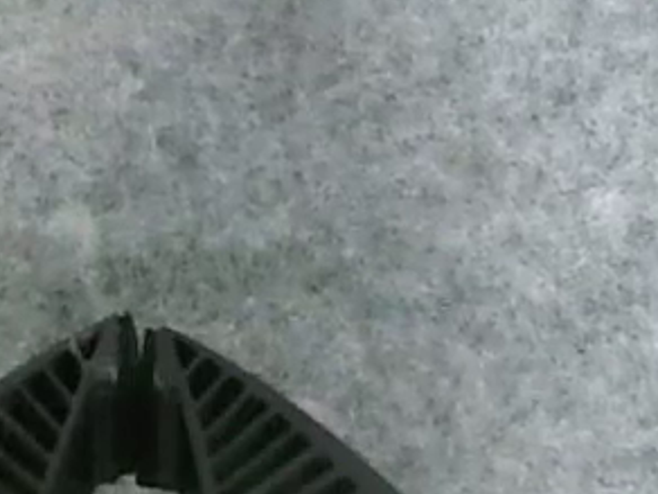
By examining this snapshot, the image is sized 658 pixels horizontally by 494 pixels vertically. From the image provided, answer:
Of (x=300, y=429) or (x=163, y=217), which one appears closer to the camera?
(x=300, y=429)

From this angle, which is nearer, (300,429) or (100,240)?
(300,429)

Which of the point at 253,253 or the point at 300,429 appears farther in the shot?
the point at 253,253

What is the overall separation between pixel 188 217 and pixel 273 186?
1.4 cm

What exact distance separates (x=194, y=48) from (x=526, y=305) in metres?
0.065

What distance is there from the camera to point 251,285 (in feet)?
0.495

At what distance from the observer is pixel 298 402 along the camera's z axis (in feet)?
0.491

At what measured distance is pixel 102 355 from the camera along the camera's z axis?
118mm

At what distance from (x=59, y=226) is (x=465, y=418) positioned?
6.6 centimetres

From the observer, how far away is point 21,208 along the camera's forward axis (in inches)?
5.57

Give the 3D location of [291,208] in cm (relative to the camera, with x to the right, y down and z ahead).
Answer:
(-0.6, -0.6, 15.5)

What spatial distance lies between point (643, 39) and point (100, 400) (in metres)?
0.115

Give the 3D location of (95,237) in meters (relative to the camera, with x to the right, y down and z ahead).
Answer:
(-0.033, -0.001, 0.144)

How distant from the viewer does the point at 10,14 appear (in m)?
0.145

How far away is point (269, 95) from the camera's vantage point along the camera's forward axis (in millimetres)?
157

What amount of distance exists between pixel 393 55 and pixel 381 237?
0.030 meters

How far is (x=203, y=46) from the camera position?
0.506 feet

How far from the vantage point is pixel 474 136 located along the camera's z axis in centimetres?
16.7

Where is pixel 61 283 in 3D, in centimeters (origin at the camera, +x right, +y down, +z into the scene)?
(-3.8, 0.5, 14.2)

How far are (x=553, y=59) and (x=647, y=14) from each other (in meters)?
0.020

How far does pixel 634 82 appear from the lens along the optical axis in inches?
7.01
